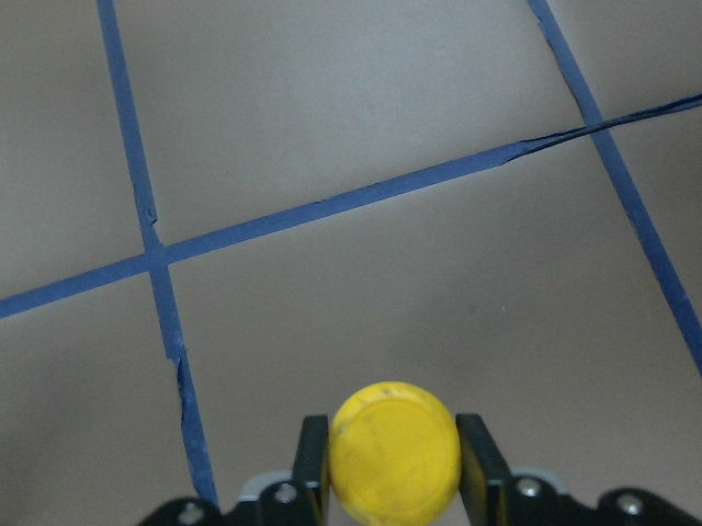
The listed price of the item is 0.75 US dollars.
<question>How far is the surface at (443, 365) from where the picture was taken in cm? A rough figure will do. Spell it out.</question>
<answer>Twenty-four centimetres</answer>
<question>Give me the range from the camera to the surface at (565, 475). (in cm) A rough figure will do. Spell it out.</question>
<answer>Twenty-three centimetres</answer>
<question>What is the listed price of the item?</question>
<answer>The listed price of the item is 0.75 US dollars.</answer>
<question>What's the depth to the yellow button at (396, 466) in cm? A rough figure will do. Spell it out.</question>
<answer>Fourteen centimetres</answer>
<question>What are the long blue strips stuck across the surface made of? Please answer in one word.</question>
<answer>Tape</answer>
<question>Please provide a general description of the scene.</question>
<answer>A round yellow object is positioned between the dark jaws of a gripper at the bottom of the view. Behind it is a plain greyish surface crossed by strips of blue tape that form a grid, with parts of the tape torn or folded.</answer>
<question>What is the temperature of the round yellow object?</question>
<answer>The temperature of the round yellow object cannot be determined from the photo.</answer>
